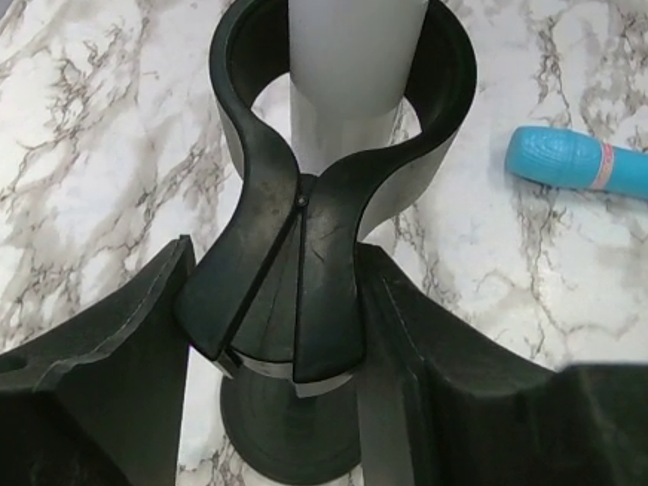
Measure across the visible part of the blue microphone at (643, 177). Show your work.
Physical size ≈ 3.5 cm
Endpoints: (640, 199), (647, 153)
Apparent size = √((647 − 640)² + (199 − 153)²) = 47 px
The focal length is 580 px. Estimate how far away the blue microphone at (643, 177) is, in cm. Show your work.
Distance from the camera = focal length × physical size / apparent size = 580 × 3.5 / 47 = 43.2 cm
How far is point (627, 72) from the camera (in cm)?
51.5
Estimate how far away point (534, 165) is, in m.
0.44
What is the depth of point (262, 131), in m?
0.13
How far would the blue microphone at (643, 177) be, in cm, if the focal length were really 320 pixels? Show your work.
Distance from the camera = focal length × physical size / apparent size = 320 × 3.5 / 47 = 23.8 cm
